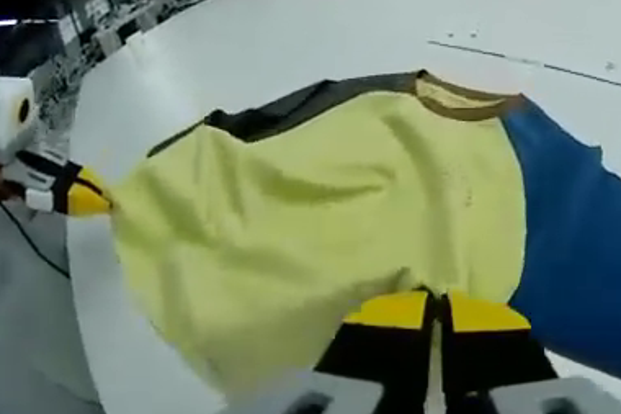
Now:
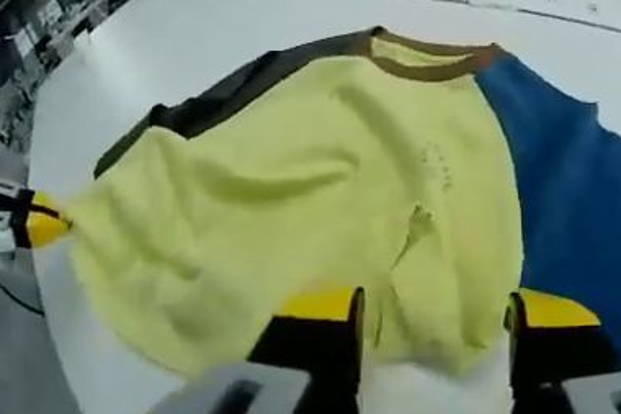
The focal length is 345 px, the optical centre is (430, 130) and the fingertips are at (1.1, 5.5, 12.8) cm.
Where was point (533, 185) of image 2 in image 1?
[540, 214]
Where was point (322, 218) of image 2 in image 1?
[357, 223]
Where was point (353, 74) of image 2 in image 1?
[399, 107]
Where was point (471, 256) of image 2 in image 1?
[480, 266]
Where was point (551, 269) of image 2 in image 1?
[544, 287]
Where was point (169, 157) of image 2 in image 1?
[224, 156]
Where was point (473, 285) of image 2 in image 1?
[478, 291]
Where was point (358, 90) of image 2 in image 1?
[401, 121]
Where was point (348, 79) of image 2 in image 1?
[394, 111]
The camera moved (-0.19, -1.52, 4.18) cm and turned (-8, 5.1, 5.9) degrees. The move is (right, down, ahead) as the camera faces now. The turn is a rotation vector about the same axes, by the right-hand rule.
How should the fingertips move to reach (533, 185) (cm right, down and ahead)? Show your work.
In image 1: (540, 214)
Lens distortion: small
Without the rotation = (540, 214) rotated by (8, -5.1, -5.9) degrees = (510, 153)
Shift in y = 153 - 185 = -32 px
Pixels from centre = 153 - 130 = 23 px
Depth = (focal length · move down - pixels from centre · move ahead) / shift = (345 · (-1.52) - 23 · 4.18) / (-32) = (-524.4 - 96.14) / (-32) = -620.54 / (-32) = 19.4 cm
Right of the camera ≈ 6.0 cm
Down from the camera ≈ 3.2 cm
From the fingertips = (right, down, depth) - fingertips = (6.0, 3.2, 19.4) - (1.1, 5.5, 12.8) = (4.9, -2.3, 6.6) cm
Would closing now pinch that exact spot? no
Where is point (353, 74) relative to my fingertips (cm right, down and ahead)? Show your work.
In image 1: (399, 107)
Lens distortion: too large to triangulate
Depth by eye ≈ 28.5 cm
Right of the camera ≈ -6.5 cm
Down from the camera ≈ -4.8 cm
From the fingertips = (right, down, depth) - fingertips = (-6.5, -4.8, 28.5) - (1.1, 5.5, 12.8) = (-7.6, -10.3, 15.7) cm
Would closing now pinch that exact spot? no
